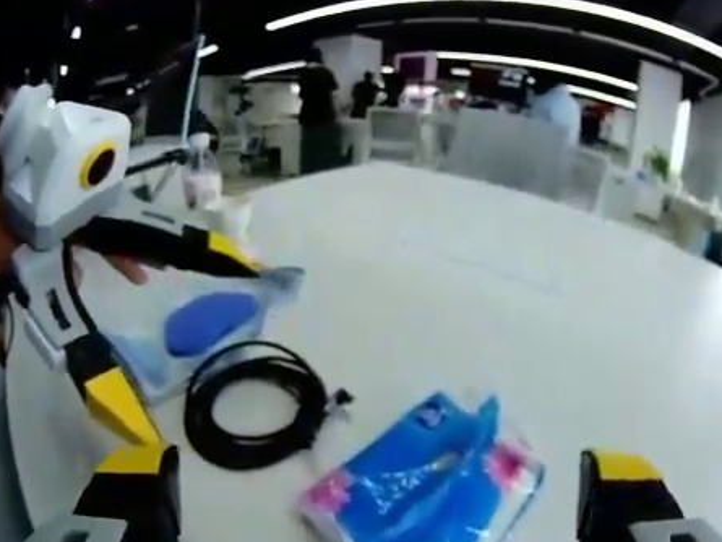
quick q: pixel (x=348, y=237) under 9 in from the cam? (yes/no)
no
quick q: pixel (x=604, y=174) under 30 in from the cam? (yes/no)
no
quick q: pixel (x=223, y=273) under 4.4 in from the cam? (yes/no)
no
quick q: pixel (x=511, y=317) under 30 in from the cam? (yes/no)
yes
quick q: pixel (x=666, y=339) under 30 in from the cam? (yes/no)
yes
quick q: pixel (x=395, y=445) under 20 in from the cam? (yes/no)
yes
